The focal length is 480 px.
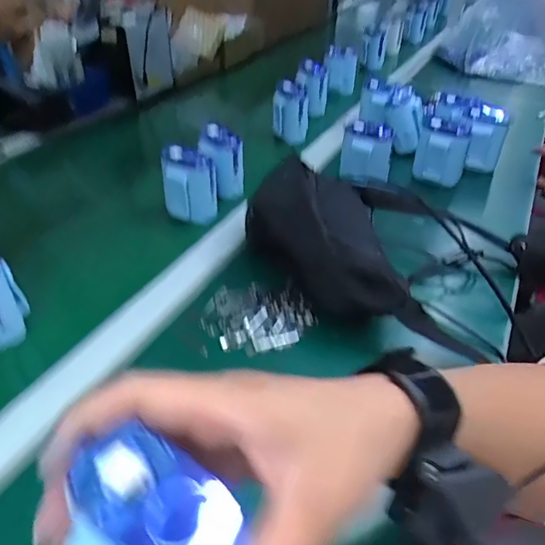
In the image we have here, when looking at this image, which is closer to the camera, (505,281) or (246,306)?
(246,306)

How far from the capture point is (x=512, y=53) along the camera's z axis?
1.084 meters

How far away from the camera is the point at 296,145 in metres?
0.839

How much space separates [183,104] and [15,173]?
0.432 m

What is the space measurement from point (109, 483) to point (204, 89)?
1078 millimetres

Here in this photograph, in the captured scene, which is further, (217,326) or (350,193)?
(350,193)

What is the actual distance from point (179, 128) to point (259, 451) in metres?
0.993

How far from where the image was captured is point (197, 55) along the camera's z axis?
109.2 cm

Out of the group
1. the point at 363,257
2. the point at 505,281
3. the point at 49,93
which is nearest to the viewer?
the point at 363,257

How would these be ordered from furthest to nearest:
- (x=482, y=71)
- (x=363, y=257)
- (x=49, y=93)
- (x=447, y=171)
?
(x=482, y=71), (x=49, y=93), (x=447, y=171), (x=363, y=257)

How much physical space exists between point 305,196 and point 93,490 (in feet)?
1.296

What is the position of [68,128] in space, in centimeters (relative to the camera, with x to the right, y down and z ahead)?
(-36.9, -26.0, 87.3)

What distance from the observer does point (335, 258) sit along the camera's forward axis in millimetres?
447

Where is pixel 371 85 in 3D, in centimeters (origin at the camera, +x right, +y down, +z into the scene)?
(16.7, -31.6, 81.6)

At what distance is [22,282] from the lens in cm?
84.1

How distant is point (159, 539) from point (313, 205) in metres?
0.383

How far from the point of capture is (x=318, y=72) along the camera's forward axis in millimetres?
884

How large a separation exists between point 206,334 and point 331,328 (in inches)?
4.77

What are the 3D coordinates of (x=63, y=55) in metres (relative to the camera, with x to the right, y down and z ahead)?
(-0.358, -0.371, 0.824)

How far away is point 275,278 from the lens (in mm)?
507

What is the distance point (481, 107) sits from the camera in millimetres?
716

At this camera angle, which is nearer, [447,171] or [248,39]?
[447,171]

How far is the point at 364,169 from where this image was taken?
0.673 metres
